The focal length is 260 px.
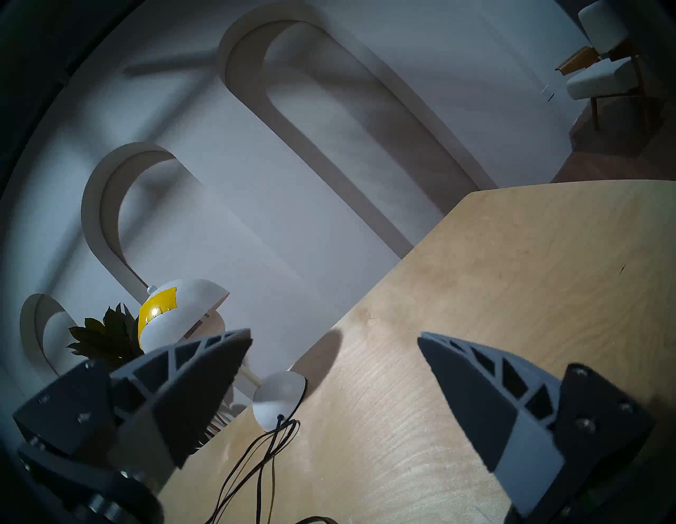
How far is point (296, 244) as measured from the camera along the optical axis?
1527mm

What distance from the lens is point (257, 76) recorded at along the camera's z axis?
5.191 ft

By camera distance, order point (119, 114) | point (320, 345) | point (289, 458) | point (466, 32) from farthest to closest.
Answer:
point (466, 32) > point (119, 114) > point (320, 345) > point (289, 458)

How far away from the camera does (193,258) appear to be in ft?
5.34

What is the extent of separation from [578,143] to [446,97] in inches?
48.08

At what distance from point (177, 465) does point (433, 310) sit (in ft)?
1.07

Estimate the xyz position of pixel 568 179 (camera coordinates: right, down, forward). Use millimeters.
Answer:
(1658, -571, 1541)

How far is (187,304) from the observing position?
376 mm

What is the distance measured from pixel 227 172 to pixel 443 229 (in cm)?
133.3

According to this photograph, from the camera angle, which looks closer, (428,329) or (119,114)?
(428,329)

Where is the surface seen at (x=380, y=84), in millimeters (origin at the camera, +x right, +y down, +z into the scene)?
(318, -1222, 1667)

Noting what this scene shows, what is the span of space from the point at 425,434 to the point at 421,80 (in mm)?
1878

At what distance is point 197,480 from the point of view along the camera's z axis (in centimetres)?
47.7

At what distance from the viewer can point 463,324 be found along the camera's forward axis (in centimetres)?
27.2

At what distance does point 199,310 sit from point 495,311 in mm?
393

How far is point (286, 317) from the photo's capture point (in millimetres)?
1713

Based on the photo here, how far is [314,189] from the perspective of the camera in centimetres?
149.8

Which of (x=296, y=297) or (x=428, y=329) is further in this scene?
(x=296, y=297)

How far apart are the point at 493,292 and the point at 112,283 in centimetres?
191.8

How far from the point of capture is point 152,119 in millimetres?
1354

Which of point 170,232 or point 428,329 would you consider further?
point 170,232

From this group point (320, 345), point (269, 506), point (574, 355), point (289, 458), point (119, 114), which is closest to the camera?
point (574, 355)

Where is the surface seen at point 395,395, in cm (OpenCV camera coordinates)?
(6.7, 14.8, 27.1)
